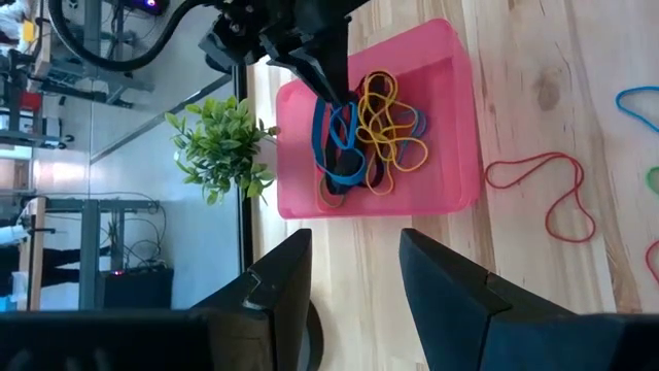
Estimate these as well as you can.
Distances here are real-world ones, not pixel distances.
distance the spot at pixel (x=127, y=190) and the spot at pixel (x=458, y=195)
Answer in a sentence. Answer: The 3D distance between the spot at pixel (x=127, y=190) and the spot at pixel (x=458, y=195) comes to 397.5 cm.
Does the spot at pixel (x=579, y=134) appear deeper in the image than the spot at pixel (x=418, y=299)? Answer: yes
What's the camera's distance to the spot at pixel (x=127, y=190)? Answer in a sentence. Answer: The spot at pixel (x=127, y=190) appears at a camera distance of 356.7 cm.
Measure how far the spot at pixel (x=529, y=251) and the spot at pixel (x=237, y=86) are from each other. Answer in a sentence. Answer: The spot at pixel (x=529, y=251) and the spot at pixel (x=237, y=86) are 55.2 cm apart.
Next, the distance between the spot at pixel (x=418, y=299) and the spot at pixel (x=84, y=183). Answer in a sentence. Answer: The spot at pixel (x=84, y=183) lies at a distance from the spot at pixel (x=418, y=299) of about 518.0 cm.
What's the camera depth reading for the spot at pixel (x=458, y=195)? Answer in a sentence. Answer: The estimated depth of the spot at pixel (x=458, y=195) from the camera is 35.4 cm.
